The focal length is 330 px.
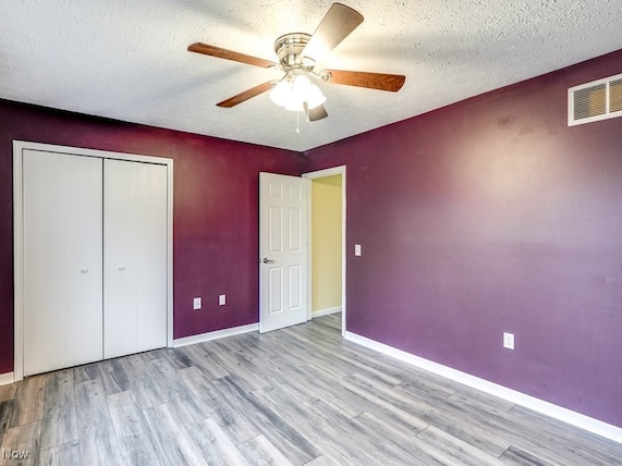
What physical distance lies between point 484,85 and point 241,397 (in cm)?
298

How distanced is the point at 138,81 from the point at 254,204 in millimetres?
2001

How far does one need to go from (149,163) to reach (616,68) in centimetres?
381

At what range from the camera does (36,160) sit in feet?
9.40

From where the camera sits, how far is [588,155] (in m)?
2.06

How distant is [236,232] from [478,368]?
2868mm

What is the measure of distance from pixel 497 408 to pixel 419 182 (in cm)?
191

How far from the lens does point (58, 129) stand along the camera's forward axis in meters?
2.96

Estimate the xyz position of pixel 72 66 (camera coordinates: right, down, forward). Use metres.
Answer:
(-1.55, -1.08, 2.16)

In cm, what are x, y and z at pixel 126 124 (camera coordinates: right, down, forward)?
(-182, -107, 329)

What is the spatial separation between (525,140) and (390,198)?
4.19 feet

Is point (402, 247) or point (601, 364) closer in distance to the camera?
point (601, 364)

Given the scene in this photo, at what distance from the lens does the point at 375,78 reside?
5.73 feet

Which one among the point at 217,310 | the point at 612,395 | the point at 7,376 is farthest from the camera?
the point at 217,310

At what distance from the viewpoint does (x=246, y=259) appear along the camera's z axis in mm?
4106

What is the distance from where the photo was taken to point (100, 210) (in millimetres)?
3148

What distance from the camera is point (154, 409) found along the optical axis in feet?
7.71

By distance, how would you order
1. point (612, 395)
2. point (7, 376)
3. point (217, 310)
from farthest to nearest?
point (217, 310) > point (7, 376) > point (612, 395)

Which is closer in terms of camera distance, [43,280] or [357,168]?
[43,280]

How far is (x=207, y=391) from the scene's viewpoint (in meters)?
2.61

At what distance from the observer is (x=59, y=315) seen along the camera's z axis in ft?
9.76

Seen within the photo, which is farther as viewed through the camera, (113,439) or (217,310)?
(217,310)

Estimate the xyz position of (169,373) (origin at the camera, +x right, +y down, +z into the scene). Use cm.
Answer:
(-125, 125, 293)
